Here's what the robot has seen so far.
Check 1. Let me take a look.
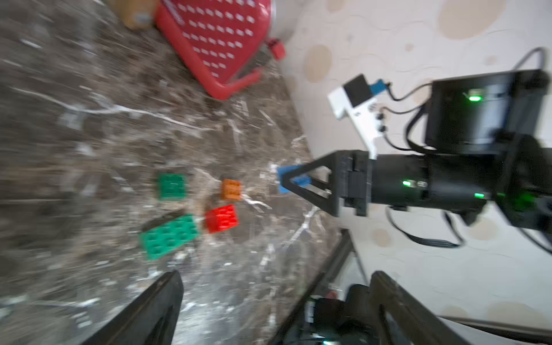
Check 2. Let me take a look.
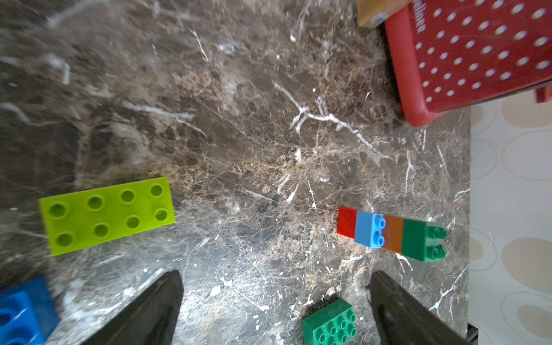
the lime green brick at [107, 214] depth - 12.0cm
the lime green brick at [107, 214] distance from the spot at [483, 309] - 79.0cm
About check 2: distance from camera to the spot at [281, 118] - 20.8cm
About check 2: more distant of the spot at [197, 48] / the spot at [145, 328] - The spot at [197, 48]
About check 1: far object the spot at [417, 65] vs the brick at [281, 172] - The spot at [417, 65]
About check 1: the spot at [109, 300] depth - 20.1cm
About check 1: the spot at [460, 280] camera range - 51.6cm
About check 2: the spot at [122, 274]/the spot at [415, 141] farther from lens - The spot at [415, 141]
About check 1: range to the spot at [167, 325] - 8.4cm
